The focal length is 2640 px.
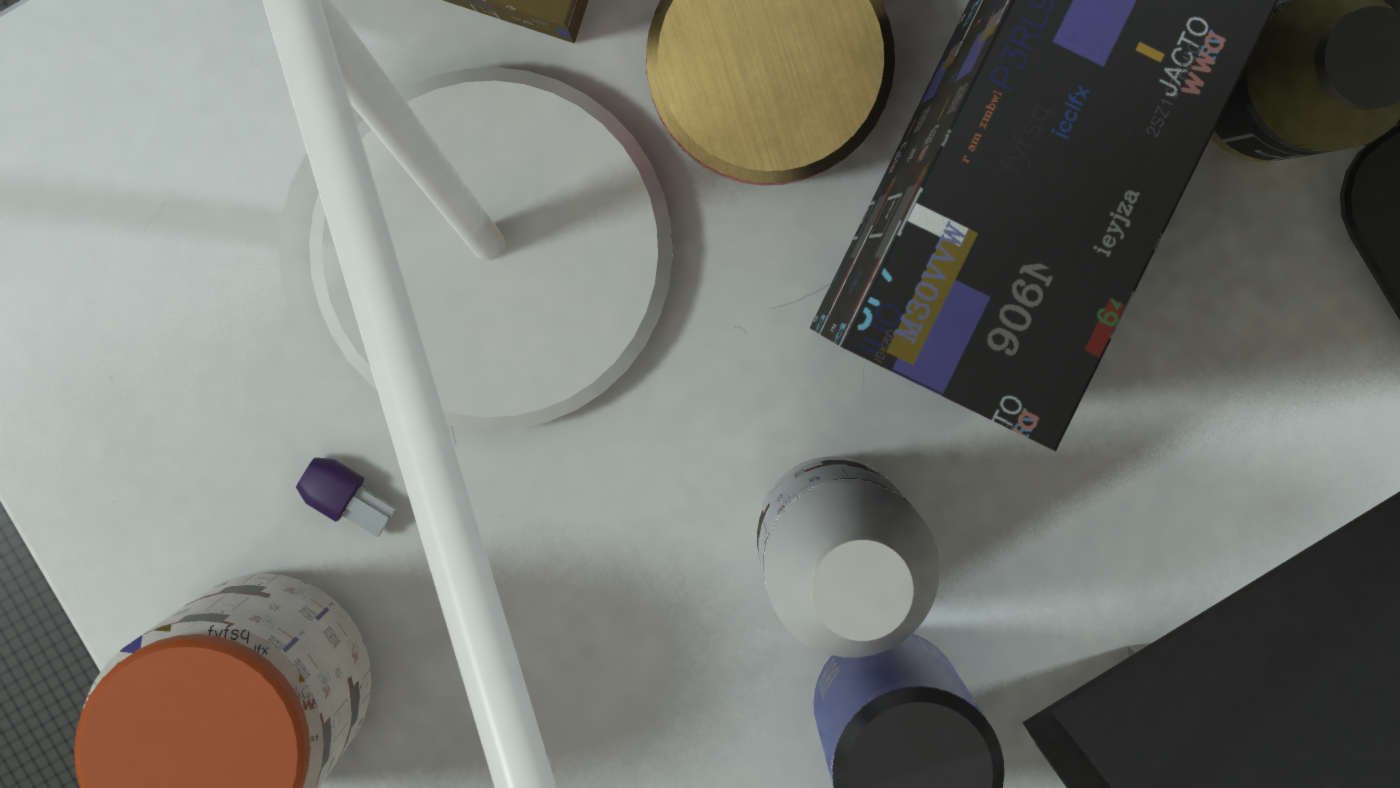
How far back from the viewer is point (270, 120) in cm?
93.3

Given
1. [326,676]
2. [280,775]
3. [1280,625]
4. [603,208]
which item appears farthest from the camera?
[603,208]

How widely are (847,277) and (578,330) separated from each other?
10.9 centimetres

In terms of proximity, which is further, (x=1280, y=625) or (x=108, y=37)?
(x=108, y=37)

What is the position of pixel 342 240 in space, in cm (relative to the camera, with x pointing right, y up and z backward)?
(-7.6, 3.2, -55.9)

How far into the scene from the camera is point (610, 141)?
0.916 metres

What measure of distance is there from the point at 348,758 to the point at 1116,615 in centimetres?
27.9

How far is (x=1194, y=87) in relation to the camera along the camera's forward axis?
0.730 m

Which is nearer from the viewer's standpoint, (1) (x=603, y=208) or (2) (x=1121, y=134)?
(2) (x=1121, y=134)

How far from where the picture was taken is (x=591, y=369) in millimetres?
920

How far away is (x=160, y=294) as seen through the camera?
936mm

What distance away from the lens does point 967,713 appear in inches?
31.92

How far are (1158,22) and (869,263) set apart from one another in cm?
11.5

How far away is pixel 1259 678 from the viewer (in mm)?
691

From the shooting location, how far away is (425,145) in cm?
74.0

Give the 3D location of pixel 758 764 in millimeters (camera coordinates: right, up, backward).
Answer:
(21, -132, -945)

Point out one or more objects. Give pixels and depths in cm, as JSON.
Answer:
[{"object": "can", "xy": [904, 722], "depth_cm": 80.9}]

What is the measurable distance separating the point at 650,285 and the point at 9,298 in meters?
0.228
